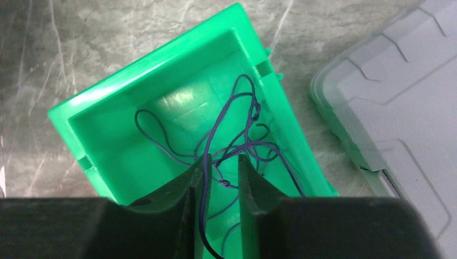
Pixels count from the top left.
Projected onto the approach axis, the distance from the fingertips to the grey lid near (x=385, y=88) comes to 1.3 inches.
Centering the tool tip on the grey lid near (x=385, y=88) calls for a sideways translation of 4.0 inches to the right.
